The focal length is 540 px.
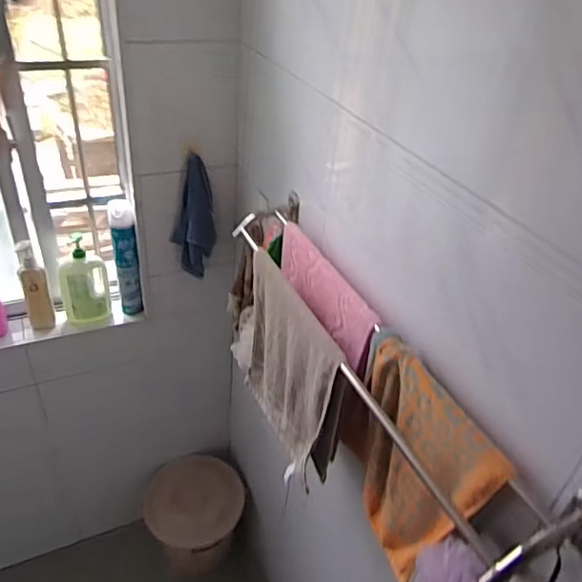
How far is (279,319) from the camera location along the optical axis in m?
1.006

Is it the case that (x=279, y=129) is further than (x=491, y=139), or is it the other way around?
(x=279, y=129)

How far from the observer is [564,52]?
1.738 ft

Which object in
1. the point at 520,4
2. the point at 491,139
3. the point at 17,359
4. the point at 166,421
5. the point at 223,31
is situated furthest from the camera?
the point at 166,421

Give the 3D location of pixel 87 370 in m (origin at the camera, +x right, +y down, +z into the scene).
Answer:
(-0.639, 0.250, 1.683)

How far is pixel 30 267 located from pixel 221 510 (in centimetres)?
111.6

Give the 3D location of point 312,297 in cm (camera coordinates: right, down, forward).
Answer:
(4.1, 1.2, 102.4)

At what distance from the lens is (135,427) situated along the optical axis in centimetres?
183.7

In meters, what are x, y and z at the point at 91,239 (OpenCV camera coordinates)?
(-0.605, -0.154, 1.623)

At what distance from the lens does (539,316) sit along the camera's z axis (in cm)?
60.5

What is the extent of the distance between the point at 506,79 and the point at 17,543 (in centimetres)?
185.8

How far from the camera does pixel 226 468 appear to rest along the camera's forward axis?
1981 mm

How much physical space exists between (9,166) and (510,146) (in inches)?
46.72

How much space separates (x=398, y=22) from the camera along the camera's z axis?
747 millimetres

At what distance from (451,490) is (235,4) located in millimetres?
1084

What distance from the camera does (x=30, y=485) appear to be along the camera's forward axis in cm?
168.0

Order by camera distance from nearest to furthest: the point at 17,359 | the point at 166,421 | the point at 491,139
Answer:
the point at 491,139 → the point at 17,359 → the point at 166,421

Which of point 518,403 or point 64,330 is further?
point 64,330

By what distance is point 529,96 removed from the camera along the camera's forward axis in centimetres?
57.3

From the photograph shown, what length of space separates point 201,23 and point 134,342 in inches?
37.31

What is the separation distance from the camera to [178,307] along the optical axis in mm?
1656

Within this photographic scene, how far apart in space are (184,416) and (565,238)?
157.3 cm

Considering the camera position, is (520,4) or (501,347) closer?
(520,4)
